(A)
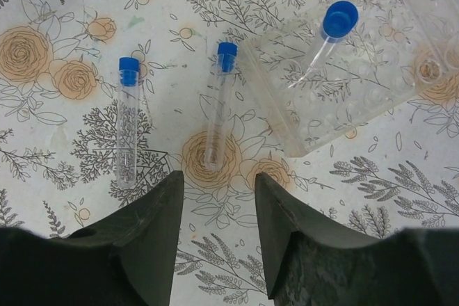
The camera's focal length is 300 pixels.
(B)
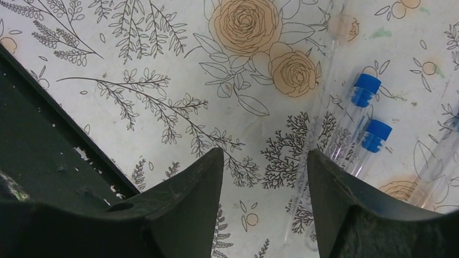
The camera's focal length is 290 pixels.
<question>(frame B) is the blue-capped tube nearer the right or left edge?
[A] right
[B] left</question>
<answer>[A]</answer>
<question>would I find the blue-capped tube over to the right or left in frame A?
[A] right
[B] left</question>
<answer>[B]</answer>
